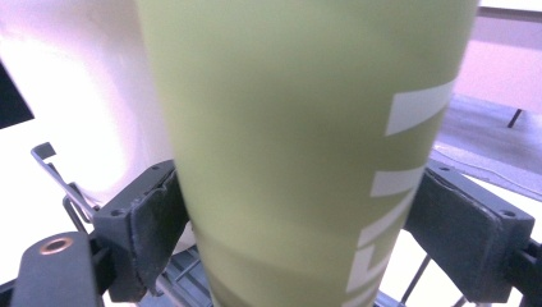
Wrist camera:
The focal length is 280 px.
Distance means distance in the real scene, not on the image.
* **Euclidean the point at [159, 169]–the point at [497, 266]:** 94 millimeters
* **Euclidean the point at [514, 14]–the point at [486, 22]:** 81 millimeters
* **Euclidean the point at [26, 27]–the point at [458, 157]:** 1742 millimeters
